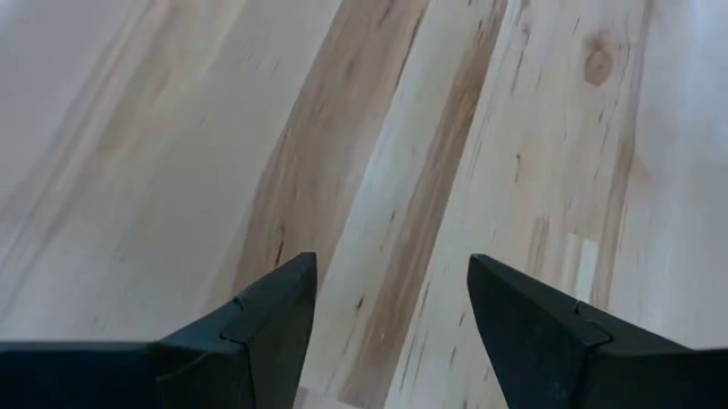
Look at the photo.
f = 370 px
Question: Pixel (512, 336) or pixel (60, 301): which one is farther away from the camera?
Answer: pixel (60, 301)

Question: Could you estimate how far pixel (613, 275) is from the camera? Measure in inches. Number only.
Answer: 7.6

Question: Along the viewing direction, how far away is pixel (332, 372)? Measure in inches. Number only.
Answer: 6.2

